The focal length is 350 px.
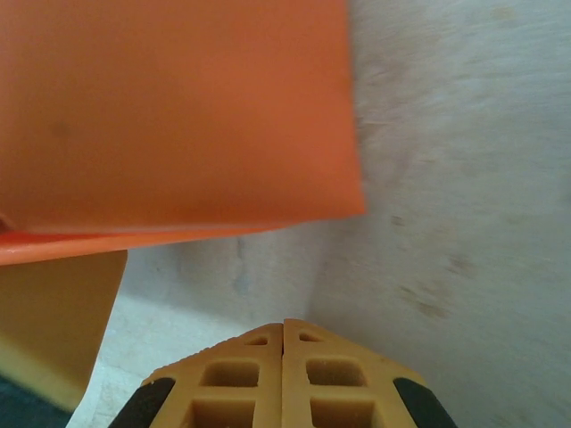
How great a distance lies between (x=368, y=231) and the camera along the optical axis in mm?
87

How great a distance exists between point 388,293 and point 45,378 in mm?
76

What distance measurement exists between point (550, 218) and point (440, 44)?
4.1 cm

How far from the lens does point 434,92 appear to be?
74 mm

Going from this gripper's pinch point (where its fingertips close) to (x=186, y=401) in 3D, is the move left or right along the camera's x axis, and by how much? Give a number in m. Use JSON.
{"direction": "left", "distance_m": 0.017}

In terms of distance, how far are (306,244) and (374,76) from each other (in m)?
0.046

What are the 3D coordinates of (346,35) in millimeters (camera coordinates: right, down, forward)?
(15, -42, 83)

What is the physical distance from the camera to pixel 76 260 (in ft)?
0.252

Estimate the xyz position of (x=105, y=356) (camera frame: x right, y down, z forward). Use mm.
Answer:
(-90, 73, 177)

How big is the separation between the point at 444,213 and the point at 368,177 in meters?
0.019

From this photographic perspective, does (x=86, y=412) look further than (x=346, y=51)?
Yes

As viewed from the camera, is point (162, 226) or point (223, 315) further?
point (223, 315)

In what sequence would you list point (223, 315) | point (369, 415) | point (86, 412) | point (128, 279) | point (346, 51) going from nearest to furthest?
point (369, 415) < point (346, 51) < point (223, 315) < point (128, 279) < point (86, 412)

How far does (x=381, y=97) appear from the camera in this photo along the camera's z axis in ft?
0.267

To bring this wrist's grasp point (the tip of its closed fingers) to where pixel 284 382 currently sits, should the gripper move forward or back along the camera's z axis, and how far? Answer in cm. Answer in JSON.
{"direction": "back", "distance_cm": 3.1}

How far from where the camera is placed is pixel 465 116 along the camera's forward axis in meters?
0.072

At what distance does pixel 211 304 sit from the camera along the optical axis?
12.4 cm

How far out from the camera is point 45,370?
6.8cm

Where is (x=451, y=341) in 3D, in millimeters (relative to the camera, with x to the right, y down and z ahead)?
(38, 29, 78)

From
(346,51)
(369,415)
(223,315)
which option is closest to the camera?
(369,415)

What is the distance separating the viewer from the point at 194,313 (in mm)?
130

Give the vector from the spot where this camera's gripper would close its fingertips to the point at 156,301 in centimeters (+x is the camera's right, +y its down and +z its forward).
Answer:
(-5.3, 0.3, 5.0)

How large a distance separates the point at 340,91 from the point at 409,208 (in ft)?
0.104

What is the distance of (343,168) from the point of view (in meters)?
0.083

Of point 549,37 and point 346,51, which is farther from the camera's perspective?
point 346,51

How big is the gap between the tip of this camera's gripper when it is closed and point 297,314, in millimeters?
10
